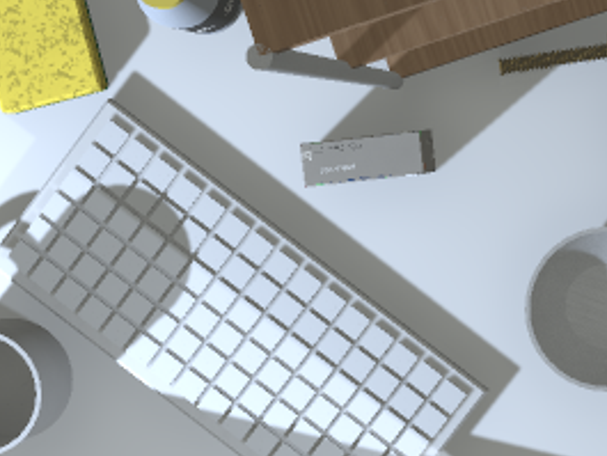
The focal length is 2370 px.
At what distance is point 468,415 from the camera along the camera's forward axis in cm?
148.3

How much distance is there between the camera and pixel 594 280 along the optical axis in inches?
58.16

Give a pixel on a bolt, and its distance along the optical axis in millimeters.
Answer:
[566, 56], 1464 millimeters

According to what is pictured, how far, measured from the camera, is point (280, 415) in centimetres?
149.5

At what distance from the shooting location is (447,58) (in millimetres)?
1470

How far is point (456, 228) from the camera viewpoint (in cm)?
149.2
